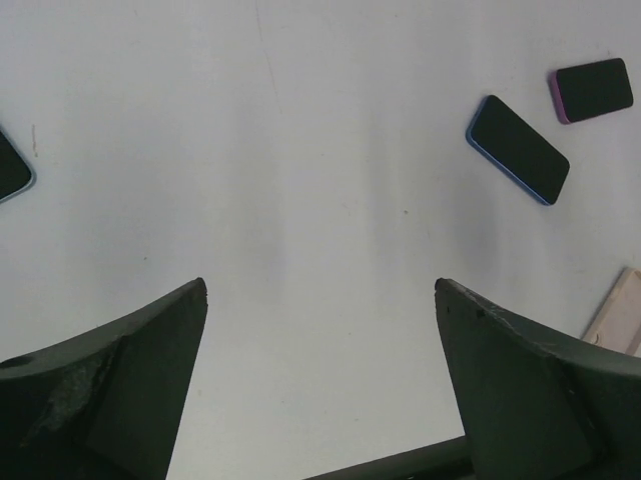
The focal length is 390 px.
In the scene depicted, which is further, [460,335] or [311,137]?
[311,137]

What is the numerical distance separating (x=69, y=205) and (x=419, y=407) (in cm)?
37.4

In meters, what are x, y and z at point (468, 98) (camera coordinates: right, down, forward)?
(0.167, -0.161, 0.449)

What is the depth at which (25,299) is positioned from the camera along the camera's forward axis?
292 millimetres

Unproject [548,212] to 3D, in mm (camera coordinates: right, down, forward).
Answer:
(279, -32, 480)

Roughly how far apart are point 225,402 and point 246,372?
30 millimetres

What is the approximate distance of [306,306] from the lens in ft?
1.204

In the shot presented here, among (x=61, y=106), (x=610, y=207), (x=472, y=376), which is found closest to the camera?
(x=472, y=376)

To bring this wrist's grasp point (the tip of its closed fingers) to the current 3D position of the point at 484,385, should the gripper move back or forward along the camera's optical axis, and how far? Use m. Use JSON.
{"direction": "back", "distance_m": 0.046}

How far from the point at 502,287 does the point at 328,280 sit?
21.6 centimetres

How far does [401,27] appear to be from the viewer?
0.423m

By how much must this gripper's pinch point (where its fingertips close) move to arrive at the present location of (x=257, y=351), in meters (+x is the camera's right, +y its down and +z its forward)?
(-0.057, 0.084, 0.200)

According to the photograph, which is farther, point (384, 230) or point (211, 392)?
point (384, 230)

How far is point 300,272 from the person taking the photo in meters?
0.367

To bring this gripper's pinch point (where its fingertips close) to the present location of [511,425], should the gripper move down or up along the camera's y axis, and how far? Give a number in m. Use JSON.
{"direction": "down", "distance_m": 0.026}

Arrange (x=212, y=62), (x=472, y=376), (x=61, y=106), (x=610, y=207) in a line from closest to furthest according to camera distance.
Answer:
(x=472, y=376) < (x=61, y=106) < (x=212, y=62) < (x=610, y=207)

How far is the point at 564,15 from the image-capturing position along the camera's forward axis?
511 mm

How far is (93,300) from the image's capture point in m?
0.308

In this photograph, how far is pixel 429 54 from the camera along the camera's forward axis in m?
0.434

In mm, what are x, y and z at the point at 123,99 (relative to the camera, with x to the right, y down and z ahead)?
(-167, -116, 325)

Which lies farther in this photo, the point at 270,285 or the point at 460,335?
the point at 270,285

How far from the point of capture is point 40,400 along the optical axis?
6.2 cm

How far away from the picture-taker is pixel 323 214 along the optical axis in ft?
1.243

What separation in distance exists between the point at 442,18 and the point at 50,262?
46.3 cm

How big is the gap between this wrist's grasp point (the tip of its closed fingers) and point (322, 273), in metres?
0.225

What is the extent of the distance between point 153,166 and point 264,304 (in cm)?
15.3

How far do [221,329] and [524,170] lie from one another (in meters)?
0.385
